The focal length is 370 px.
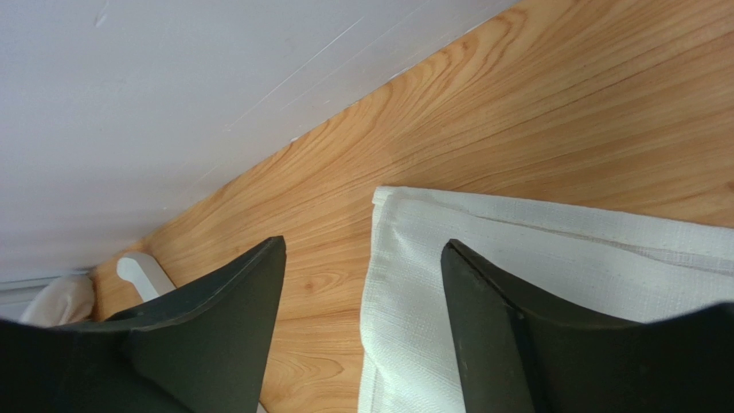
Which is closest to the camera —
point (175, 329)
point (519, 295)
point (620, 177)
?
point (175, 329)

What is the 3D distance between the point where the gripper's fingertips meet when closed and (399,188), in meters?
0.06

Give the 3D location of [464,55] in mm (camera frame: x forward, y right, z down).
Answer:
(172, 48, -70)

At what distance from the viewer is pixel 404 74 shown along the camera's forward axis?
19.4cm

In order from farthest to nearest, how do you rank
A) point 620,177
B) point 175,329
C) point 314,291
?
point 314,291 → point 620,177 → point 175,329

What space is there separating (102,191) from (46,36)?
6.98 inches

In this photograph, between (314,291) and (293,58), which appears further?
(314,291)

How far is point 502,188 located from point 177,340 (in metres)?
0.14

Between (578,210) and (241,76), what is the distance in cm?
15.3

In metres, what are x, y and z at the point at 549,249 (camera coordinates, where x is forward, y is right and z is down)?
(0.147, 0.075, 0.017)

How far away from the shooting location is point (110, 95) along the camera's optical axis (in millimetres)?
161

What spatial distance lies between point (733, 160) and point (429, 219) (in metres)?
0.11

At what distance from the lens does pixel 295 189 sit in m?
0.25

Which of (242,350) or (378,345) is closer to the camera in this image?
(242,350)

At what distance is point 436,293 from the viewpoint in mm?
180

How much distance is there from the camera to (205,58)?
15.1cm

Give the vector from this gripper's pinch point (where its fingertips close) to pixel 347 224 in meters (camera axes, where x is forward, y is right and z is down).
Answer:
(0.070, -0.008, -0.006)

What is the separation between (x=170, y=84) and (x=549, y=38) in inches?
6.36

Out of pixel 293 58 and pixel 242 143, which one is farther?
pixel 242 143

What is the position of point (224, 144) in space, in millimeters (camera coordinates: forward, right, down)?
(236, -88, -39)

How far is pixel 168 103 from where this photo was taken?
178 mm

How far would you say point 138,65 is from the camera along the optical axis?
0.15 meters

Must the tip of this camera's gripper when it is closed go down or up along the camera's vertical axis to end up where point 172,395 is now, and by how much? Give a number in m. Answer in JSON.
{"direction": "down", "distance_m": 0.017}

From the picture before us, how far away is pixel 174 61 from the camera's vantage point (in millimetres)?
149

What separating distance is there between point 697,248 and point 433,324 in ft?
0.35

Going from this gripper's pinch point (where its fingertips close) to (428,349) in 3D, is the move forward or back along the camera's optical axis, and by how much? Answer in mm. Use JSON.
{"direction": "forward", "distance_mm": 33}

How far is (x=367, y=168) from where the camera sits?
0.689 feet
